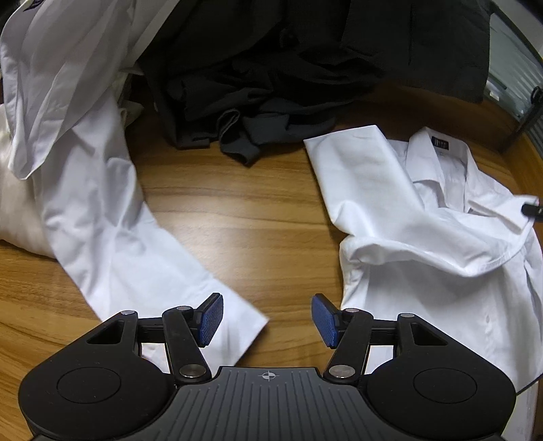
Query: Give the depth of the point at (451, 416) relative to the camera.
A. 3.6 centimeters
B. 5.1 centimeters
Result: A
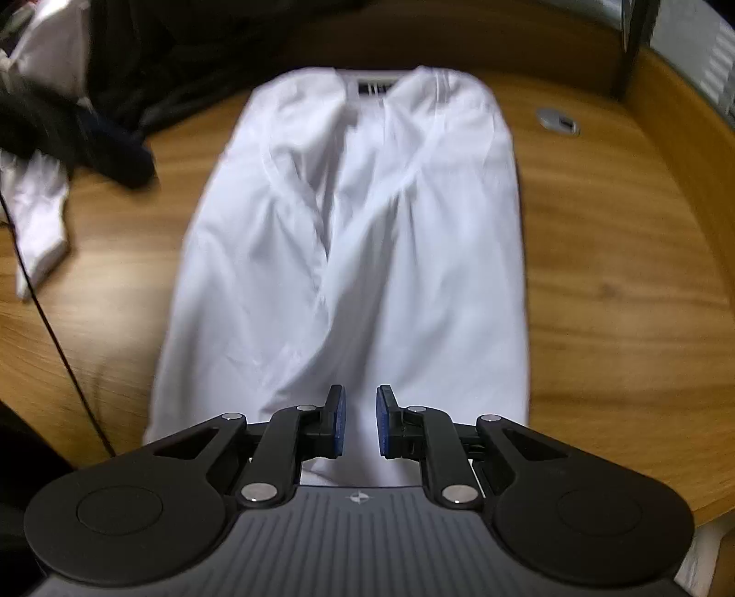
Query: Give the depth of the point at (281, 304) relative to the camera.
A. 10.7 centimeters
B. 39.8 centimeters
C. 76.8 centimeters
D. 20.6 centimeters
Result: D
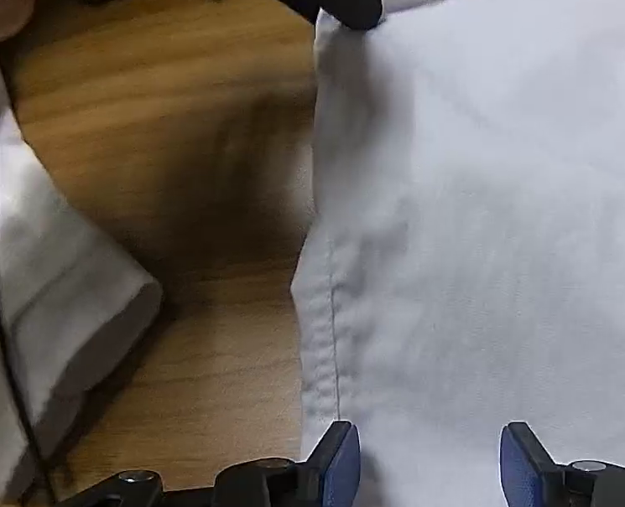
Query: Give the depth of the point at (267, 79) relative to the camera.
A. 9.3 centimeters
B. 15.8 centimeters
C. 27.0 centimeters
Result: C
